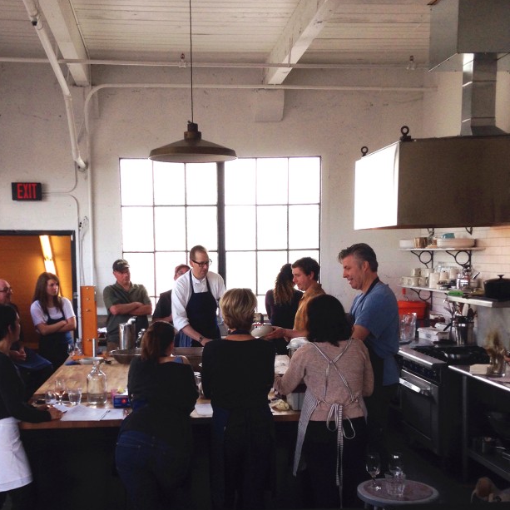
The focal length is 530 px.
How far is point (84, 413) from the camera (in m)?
2.88
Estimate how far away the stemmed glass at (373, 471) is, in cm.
252.1
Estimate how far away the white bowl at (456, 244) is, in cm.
496.5
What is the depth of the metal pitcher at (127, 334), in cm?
384.0
